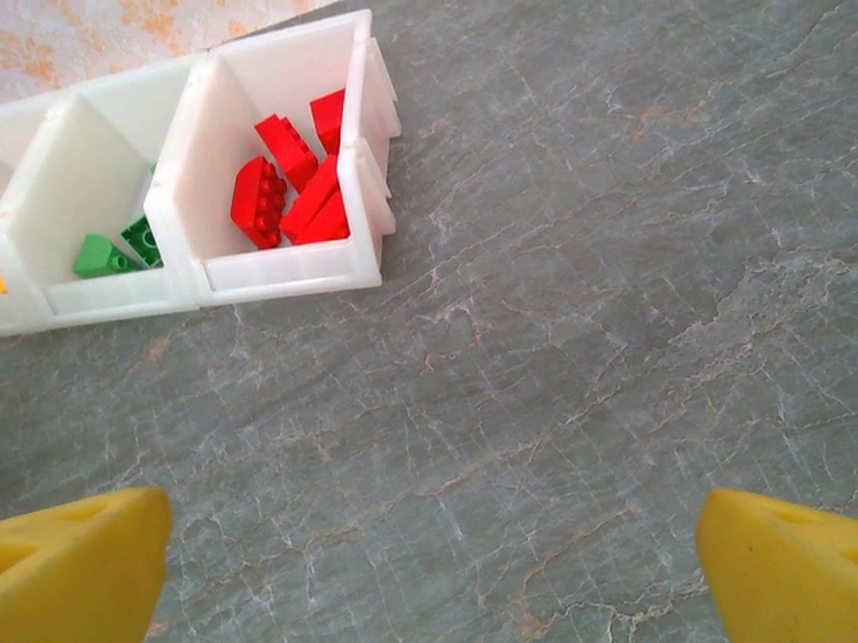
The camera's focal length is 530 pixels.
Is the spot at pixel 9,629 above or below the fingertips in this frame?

below

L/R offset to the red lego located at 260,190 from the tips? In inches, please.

left 4.6in

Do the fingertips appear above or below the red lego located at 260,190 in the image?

below

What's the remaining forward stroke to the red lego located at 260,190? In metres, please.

around 0.281m

